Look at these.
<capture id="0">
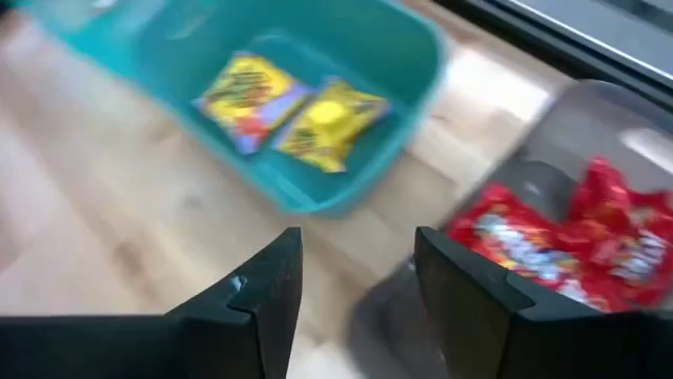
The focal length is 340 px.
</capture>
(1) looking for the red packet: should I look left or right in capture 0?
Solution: right
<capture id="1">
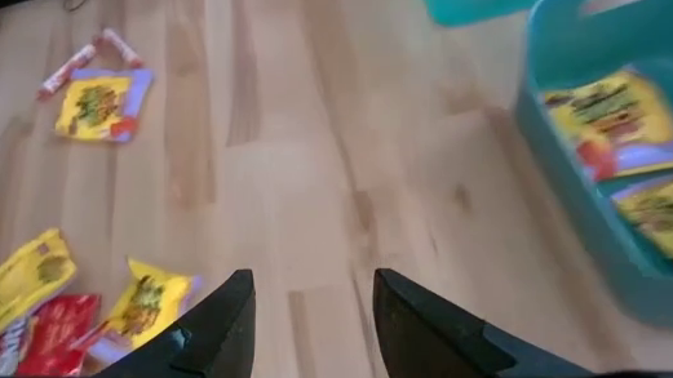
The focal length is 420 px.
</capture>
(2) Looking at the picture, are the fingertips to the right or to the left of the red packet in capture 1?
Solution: right
